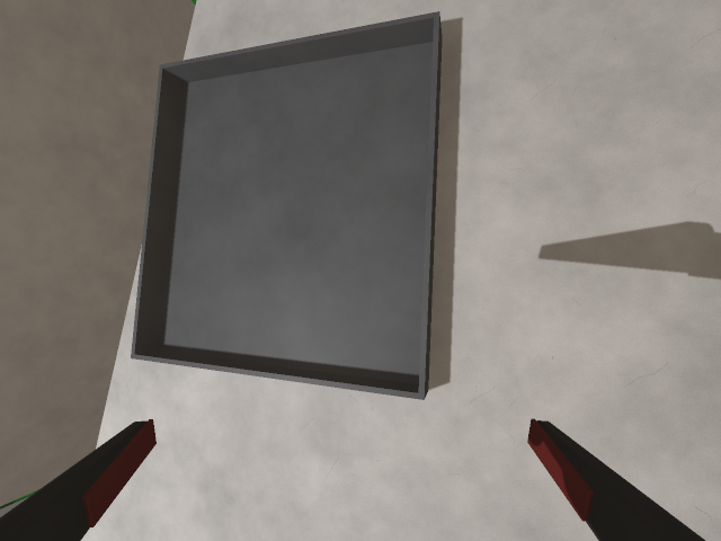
<question>Which of the spot at (135, 283) and the tray at (296, 210) has the smaller distance to the fingertips?
(A) the tray at (296, 210)
(B) the spot at (135, 283)</question>
<answer>A</answer>
<question>The spot at (490, 189) — how far ahead of the fingertips along the approach axis?
(A) 135 millimetres
(B) 199 millimetres</question>
<answer>B</answer>
<question>What forward advance puts the fingertips level with the spot at (189, 77)?
(A) 233 millimetres
(B) 165 millimetres
(C) 331 millimetres</question>
<answer>C</answer>
